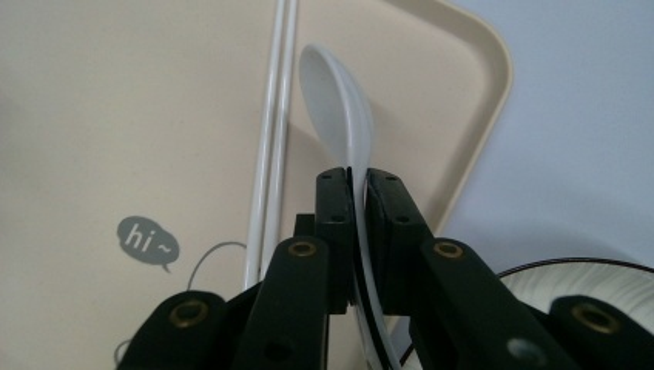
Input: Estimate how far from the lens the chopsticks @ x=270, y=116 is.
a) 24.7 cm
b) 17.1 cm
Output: b
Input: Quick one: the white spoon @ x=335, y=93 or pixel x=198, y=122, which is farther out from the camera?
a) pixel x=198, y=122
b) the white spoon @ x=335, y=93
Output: a
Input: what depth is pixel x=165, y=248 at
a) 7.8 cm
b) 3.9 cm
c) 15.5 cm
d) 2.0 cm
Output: c
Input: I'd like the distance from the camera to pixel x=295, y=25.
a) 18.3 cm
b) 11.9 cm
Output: a
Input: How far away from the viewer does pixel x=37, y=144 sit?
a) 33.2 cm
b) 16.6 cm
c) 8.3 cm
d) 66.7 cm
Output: b
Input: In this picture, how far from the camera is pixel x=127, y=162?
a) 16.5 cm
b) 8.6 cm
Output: a
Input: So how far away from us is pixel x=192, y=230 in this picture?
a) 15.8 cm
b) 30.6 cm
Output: a
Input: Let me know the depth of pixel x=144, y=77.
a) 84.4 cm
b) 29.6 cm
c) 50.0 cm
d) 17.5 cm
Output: d
